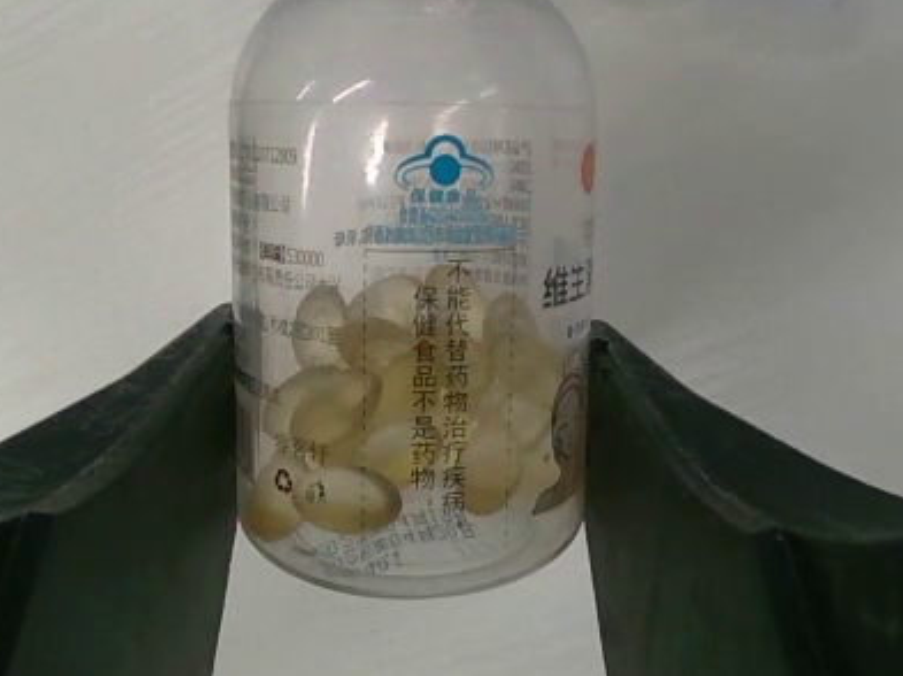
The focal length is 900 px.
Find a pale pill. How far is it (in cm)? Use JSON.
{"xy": [345, 502], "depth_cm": 10.7}
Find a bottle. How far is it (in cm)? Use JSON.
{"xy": [412, 100], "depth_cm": 10.4}
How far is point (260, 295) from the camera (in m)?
0.111
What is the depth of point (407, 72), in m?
0.105
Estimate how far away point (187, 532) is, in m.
0.109
